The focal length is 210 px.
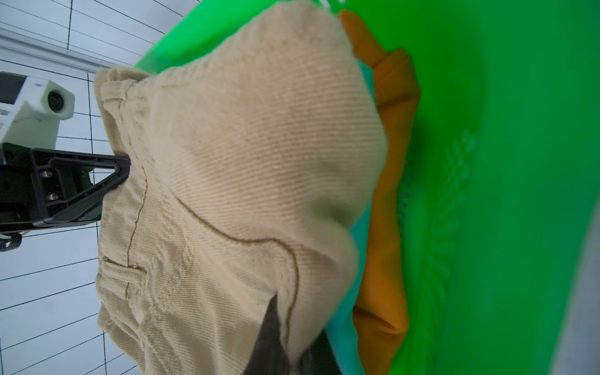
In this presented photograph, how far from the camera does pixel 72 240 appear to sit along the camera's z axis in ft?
1.76

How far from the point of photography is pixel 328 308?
71 mm

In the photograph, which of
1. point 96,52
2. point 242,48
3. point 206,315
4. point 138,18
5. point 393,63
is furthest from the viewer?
point 96,52

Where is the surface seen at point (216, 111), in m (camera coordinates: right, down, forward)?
(-0.026, -0.023, 0.069)

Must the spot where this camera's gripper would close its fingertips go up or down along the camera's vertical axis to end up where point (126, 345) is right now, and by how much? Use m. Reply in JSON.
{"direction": "down", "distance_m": 0.076}

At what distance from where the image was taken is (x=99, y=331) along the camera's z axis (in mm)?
588

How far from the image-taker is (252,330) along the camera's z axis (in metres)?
0.11

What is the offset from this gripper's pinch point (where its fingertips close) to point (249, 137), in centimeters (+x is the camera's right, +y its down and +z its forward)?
(-1.4, -6.5, -3.2)

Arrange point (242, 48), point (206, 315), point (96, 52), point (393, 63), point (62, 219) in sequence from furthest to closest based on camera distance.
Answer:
point (96, 52) > point (62, 219) > point (206, 315) > point (393, 63) > point (242, 48)

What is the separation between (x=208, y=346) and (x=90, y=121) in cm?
69.3

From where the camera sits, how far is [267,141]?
62 millimetres

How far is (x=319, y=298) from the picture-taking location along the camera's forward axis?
6.9 cm

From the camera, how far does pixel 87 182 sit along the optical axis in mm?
190

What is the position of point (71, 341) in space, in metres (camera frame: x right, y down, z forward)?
(-0.582, 0.375, 0.547)

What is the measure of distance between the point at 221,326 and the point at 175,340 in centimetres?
4.2

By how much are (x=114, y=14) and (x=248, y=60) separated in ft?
1.72

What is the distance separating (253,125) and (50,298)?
0.79m

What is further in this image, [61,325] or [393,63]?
[61,325]

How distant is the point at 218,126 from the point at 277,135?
2.2 centimetres

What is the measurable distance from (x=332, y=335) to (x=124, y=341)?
0.21m

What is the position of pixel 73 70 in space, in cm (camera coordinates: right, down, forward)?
(-55.4, -27.4, 52.6)

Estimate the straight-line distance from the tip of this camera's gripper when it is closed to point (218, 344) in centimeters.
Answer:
5.6

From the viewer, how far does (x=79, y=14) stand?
383 millimetres

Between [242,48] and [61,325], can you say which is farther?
[61,325]

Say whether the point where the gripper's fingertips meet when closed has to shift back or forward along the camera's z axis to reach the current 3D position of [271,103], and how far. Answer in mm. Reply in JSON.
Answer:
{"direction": "back", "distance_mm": 36}

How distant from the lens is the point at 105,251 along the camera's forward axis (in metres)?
0.19
